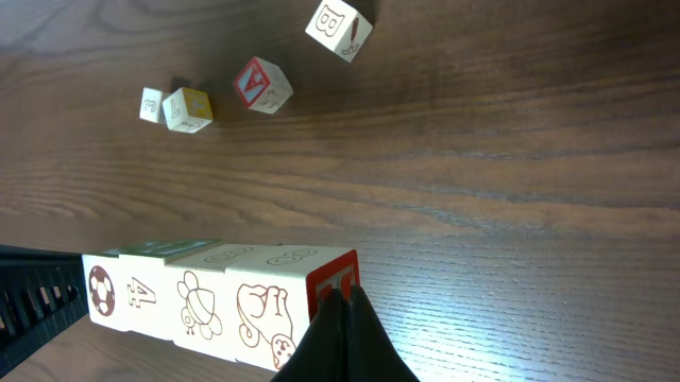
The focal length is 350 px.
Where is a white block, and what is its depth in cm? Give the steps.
Pixel: (187, 110)
Opposite edges: (164, 116), (210, 104)
Size in the image = sqrt((210 - 164)^2 + (116 - 104)^2) = 48 px
Real size ≈ 4.2 cm
Distance from the camera = focal length * real size / size in the image = 350 * 4.2 / 48 = 30.6 cm
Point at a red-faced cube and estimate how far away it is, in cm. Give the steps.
Pixel: (262, 88)
Opposite edges: (245, 69), (281, 105)
Size in the image = sqrt((281 - 245)^2 + (105 - 69)^2) = 51 px
Real size ≈ 3.9 cm
Distance from the camera = focal length * real size / size in the image = 350 * 3.9 / 51 = 26.8 cm
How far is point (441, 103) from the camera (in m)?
0.23
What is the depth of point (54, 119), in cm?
48.4
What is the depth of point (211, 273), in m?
0.10
